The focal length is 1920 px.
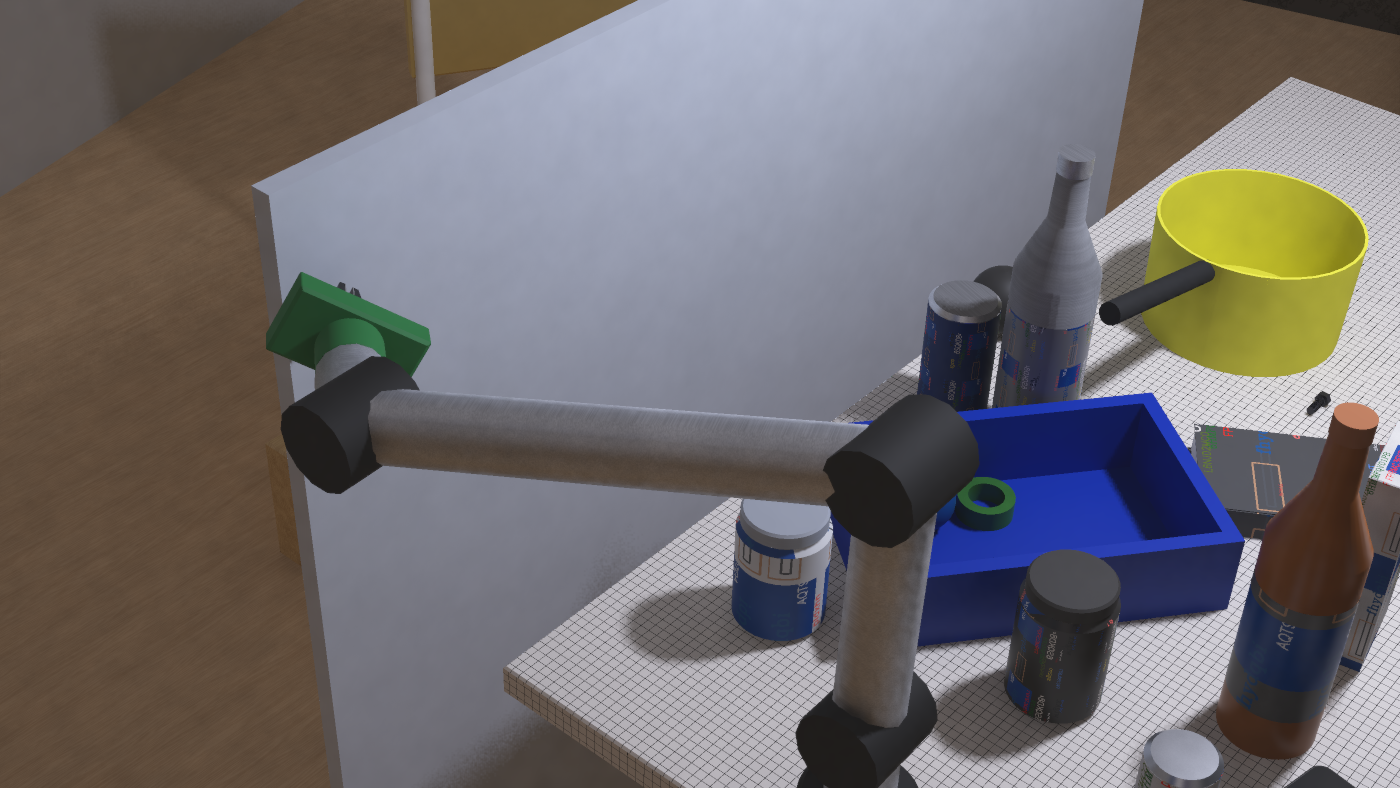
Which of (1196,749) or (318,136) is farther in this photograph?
(318,136)

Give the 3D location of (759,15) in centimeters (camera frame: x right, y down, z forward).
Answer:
(5.6, -35.4, 179.9)

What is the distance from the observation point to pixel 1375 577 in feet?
4.86

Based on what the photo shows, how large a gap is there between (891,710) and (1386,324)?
89.3 cm

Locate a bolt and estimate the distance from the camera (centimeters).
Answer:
[1319,402], 180.6 centimeters

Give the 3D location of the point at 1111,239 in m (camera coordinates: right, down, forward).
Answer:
(0.436, -0.164, 2.040)

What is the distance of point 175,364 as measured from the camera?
3248mm

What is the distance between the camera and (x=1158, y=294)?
1728 millimetres

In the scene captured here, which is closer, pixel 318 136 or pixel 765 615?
pixel 765 615

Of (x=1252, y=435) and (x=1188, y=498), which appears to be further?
(x=1252, y=435)

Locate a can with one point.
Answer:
(960, 344)

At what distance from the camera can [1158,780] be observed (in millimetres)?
1272

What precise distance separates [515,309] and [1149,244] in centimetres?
72.7

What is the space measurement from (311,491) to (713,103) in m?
0.53

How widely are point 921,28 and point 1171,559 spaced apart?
73.6 centimetres

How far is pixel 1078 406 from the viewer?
168.2cm

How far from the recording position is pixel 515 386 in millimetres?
1744

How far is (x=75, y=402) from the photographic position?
3.16 m

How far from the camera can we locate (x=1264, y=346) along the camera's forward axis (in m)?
1.83
